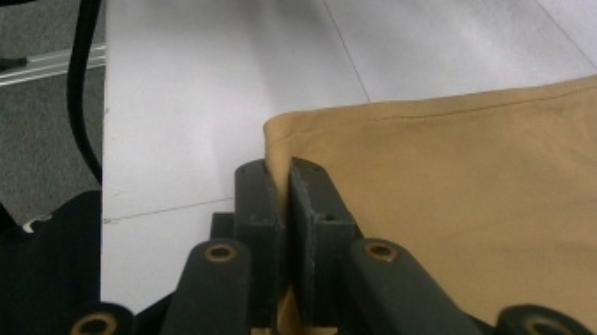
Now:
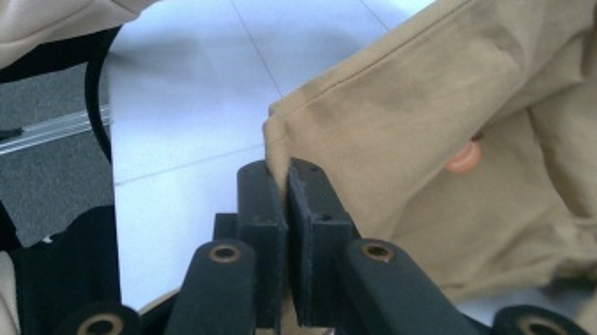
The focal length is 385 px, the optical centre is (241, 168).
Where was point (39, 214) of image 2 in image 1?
[43, 156]
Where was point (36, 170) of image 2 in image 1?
[40, 106]
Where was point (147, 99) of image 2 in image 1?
[158, 72]
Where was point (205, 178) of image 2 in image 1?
hidden
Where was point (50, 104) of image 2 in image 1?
[58, 34]
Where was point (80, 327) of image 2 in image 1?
on the gripper
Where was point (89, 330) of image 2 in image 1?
on the gripper
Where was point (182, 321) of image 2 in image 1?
on the gripper
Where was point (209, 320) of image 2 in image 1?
on the gripper
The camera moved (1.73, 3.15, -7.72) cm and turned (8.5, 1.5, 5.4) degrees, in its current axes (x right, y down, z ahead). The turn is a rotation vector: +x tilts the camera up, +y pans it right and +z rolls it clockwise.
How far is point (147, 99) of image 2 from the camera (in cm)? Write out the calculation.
In image 1: (158, 72)
Lens distortion: small
With the camera's turn undone = (158, 72) rotated by (-8.5, -1.5, -5.4) degrees = (144, 139)
Disparity in y = 139 - 99 = 40 px
Pixels from centre = 139 - 168 = -29 px
Depth = (focal length * move down - pixels from centre * move ahead) / disparity = (385 * 3.15 - (-29) * (-7.72)) / 40 = (1212.75 - 223.88) / 40 = 988.87 / 40 = 24.7 cm
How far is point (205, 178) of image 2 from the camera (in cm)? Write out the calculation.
In image 1: hidden, so can't triangulate
Estimated depth ~ 20.6 cm
